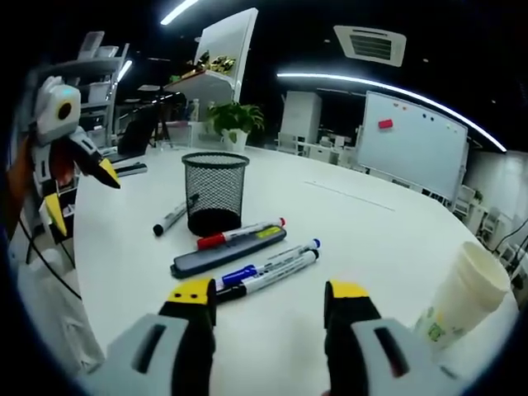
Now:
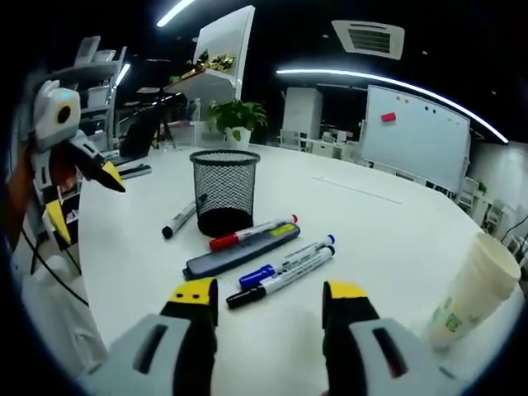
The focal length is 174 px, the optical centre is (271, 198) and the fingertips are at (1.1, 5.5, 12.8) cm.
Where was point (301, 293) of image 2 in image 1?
[283, 293]
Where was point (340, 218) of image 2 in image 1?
[331, 222]
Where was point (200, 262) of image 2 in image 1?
[187, 260]
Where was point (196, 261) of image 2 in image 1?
[183, 258]
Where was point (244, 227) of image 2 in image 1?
[232, 228]
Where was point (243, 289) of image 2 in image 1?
[225, 287]
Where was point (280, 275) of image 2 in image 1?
[261, 275]
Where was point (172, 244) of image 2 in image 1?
[162, 242]
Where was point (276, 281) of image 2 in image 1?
[258, 281]
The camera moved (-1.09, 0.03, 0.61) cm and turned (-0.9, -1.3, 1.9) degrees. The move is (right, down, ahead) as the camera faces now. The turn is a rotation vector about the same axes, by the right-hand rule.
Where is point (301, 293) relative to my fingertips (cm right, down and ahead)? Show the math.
Same point in image 1: (283, 293)
Lens distortion: too large to triangulate
Depth by eye ≈ 14.3 cm
Right of the camera ≈ 2.8 cm
Down from the camera ≈ 8.9 cm
From the fingertips = (right, down, depth) − fingertips = (2.8, 8.9, 14.3) − (1.1, 5.5, 12.8) = (1.7, 3.4, 1.5) cm
Between the fingers? no
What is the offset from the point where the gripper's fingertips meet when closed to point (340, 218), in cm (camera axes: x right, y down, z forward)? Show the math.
Same point in image 1: (331, 222)
Lens distortion: small
Corrected for the turn = (331, 222) rotated by (0.9, 1.3, -1.9) degrees = (336, 217)
Disparity in x = 336 − 340 = -4 px, too small to triangulate
Depth by eye ≈ 29.5 cm
Right of the camera ≈ 12.4 cm
Down from the camera ≈ 3.6 cm
From the fingertips = (right, down, depth) − fingertips = (12.4, 3.6, 29.5) − (1.1, 5.5, 12.8) = (11.3, -1.9, 16.7) cm
Between the fingers? no
